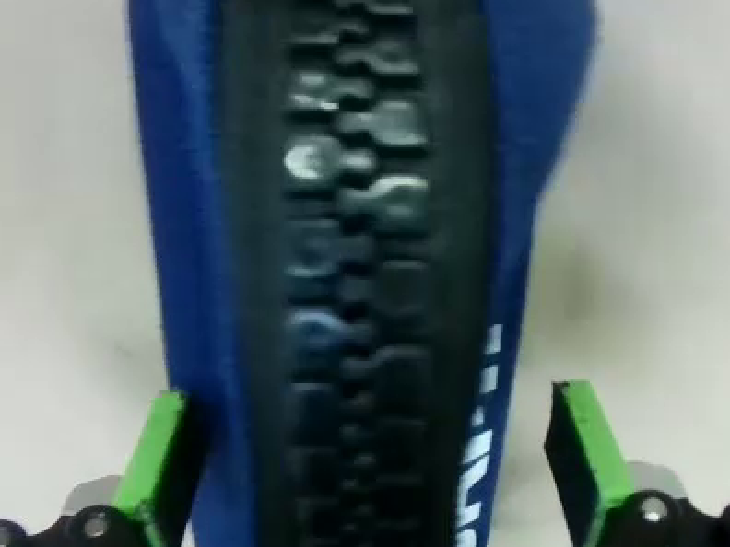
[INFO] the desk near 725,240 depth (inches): 6.2
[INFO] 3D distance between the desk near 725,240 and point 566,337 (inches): 2.0
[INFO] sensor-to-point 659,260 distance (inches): 6.3
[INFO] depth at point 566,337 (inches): 6.7
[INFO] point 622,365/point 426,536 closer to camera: point 426,536
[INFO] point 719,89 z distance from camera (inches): 5.5
